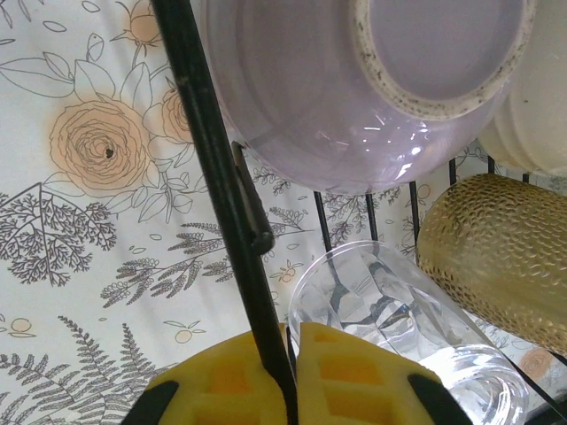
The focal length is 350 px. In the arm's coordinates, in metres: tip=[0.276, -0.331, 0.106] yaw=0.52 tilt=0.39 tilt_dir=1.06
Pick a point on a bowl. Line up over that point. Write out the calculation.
Bowl: at (354, 106)
Going straight down, the gripper lands at: (232, 238)
Offset right in the image ≈ 0.019 m
Offset up in the image ≈ 0.061 m
Image right, in the arm's axes = (cos(yaw), sin(yaw)) = (cos(0.52), sin(0.52)) = (0.868, 0.497)
Image up, in the arm's axes = (-sin(yaw), cos(yaw)) = (-0.497, 0.868)
Move = offset right · image right + offset up · image up = 0.019 · (0.868, 0.497) + 0.061 · (-0.497, 0.868) = (-0.014, 0.062) m
Goal = tip + move = (0.276, -0.331) + (-0.014, 0.062) = (0.262, -0.269) m
Length of the move = √((-0.014)² + 0.062²) = 0.064 m
Already lined up (within 0.02 m)? 0.064 ≥ 0.02, so no
